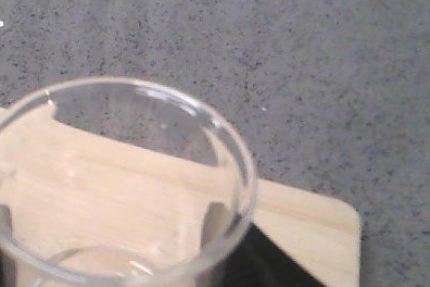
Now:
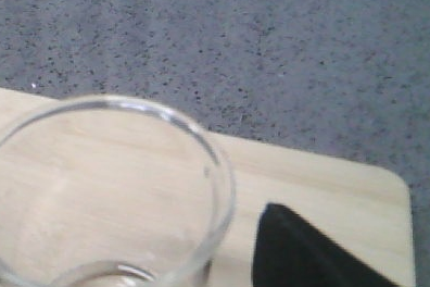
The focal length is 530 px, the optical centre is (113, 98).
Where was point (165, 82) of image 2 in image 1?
hidden
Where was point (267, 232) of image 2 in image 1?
on the gripper
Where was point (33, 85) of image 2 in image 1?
hidden
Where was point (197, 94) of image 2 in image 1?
hidden
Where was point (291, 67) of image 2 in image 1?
[273, 102]
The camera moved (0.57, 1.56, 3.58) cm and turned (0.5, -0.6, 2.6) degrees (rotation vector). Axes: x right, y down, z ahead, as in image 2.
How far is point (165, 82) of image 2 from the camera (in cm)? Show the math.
Match in image 1: hidden, so can't triangulate
Depth by eye ~ 25.7 cm
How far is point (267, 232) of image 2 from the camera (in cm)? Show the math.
Match in image 1: it moves with the camera, so can't triangulate
Depth by eye ~ 10.7 cm
